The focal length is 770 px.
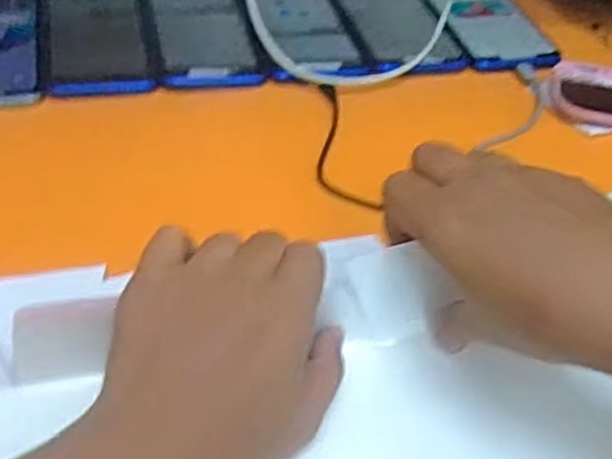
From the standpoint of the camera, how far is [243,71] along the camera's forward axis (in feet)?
1.808

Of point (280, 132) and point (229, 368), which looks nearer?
point (229, 368)

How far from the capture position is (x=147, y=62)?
0.554 metres

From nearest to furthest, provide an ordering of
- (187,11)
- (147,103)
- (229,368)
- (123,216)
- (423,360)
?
1. (229,368)
2. (423,360)
3. (123,216)
4. (147,103)
5. (187,11)

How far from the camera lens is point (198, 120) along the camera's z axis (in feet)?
1.698

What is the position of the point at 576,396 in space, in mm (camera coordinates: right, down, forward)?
(115, 71, 319)

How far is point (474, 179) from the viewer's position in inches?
11.39

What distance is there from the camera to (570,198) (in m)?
0.269

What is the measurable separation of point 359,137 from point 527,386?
22.7 cm

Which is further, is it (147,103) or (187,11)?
(187,11)

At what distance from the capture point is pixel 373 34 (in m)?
0.597

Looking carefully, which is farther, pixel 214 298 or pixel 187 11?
pixel 187 11

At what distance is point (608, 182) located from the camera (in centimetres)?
48.3

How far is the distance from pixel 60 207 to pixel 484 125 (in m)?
0.282

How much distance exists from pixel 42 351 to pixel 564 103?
1.309ft

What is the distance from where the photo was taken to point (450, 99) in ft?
1.788

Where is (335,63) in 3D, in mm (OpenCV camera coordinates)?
(22, -120, 561)

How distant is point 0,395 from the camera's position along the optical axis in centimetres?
31.3

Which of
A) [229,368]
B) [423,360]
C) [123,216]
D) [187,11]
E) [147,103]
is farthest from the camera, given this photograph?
[187,11]

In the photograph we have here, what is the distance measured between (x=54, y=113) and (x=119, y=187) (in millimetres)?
77

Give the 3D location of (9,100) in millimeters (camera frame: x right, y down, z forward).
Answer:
(-192, -83, 509)

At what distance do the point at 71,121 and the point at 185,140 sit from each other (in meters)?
0.076

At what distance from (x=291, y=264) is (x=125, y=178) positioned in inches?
8.15
